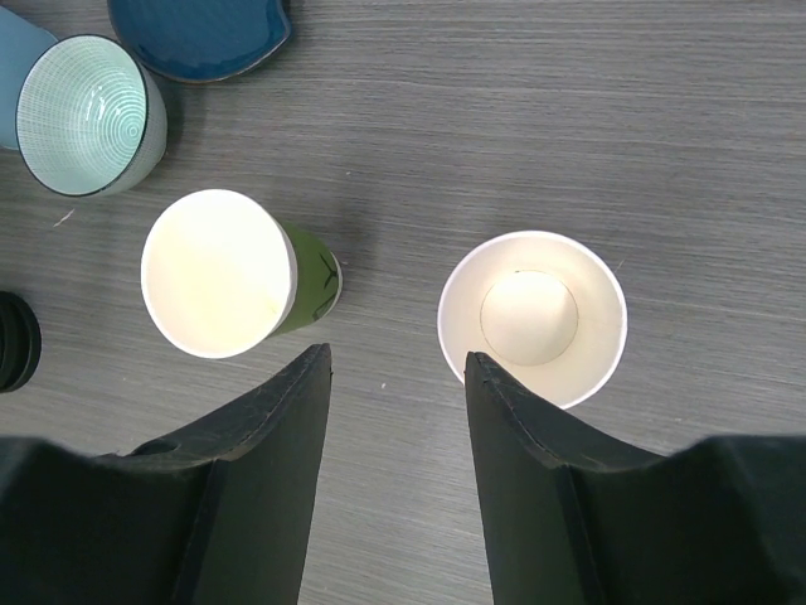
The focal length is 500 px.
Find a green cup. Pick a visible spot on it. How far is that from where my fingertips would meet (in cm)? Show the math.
Where the fingertips would meet: at (395, 361), depth: about 14.9 cm
Green cup: at (233, 277), depth: about 26.3 cm
Forward = object depth - fingertip depth = 26.3 - 14.9 = 11.4 cm
Right of the fingertips: about -8.9 cm
Down from the fingertips: about -3.1 cm
Straight-line distance = sqrt(forward^2 + right^2 + down^2) = sqrt(11.4^2 + (-8.9)^2 + (-3.1)^2) = 14.8 cm
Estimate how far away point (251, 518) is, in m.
0.074
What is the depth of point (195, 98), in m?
0.383
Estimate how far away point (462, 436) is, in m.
0.335
